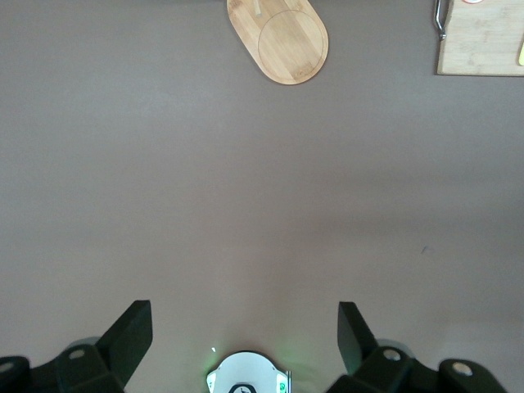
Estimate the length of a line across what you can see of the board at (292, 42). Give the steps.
Real size ≈ 15.5 cm
Endpoints: (243, 42), (327, 42)
Size in pixels = 327 - 243 = 84 px
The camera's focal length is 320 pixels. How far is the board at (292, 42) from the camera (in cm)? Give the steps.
Distance from the camera = focal length · real size / size in pixels = 320 · 15.5 / 84 = 59.0 cm
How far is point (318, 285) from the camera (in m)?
0.694
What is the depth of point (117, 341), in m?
0.117
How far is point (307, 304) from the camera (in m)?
0.705
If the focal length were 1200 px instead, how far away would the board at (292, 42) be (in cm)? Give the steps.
Distance from the camera = focal length · real size / size in pixels = 1200 · 15.5 / 84 = 221.4 cm
